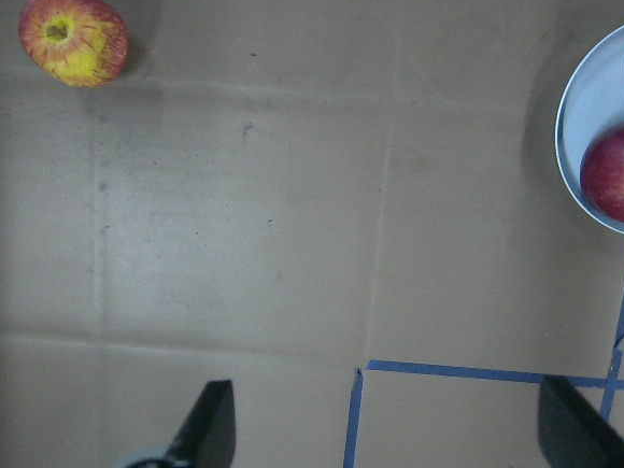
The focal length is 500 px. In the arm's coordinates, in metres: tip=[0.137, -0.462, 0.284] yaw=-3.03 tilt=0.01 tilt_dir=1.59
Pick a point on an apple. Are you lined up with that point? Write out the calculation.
Apple: pixel (75, 37)
Spot straight below the gripper: (362, 240)
Error right in the picture ≈ -0.203 m
Error up in the picture ≈ 0.165 m
Picture right, in the arm's axes = (cos(yaw), sin(yaw)) = (cos(-3.03), sin(-3.03)) = (-0.994, -0.111)
Picture up, in the arm's axes = (-sin(yaw), cos(yaw)) = (0.111, -0.994)
Move = error right · picture right + error up · picture up = -0.203 · (-0.994, -0.111) + 0.165 · (0.111, -0.994) = (0.220, -0.141) m
New position = tip + move = (0.137, -0.462) + (0.220, -0.141) = (0.357, -0.603) m
Length of the move = √(0.220² + (-0.141)²) = 0.261 m
Lined up (within 0.02 m)? 0.261 ≥ 0.02, so no
